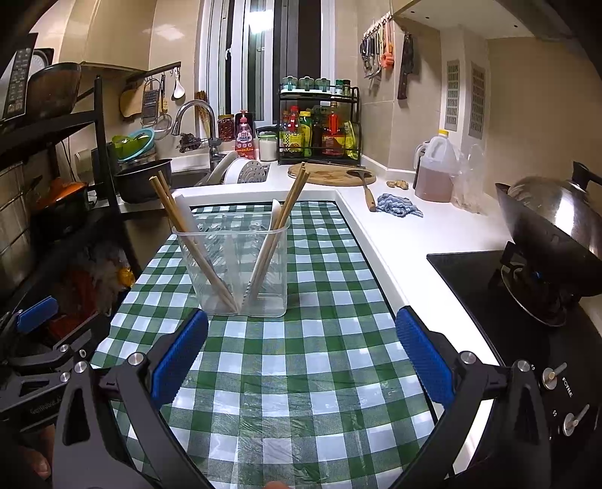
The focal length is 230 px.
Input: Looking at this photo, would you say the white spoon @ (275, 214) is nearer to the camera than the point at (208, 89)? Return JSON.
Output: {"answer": true}
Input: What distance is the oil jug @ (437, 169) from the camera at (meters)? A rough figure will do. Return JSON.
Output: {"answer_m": 0.62}
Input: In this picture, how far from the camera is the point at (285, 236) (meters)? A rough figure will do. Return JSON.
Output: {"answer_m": 0.29}
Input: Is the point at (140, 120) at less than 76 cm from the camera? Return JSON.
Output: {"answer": false}
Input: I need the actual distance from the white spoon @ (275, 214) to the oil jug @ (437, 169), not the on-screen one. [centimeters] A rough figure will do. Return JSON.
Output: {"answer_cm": 62}
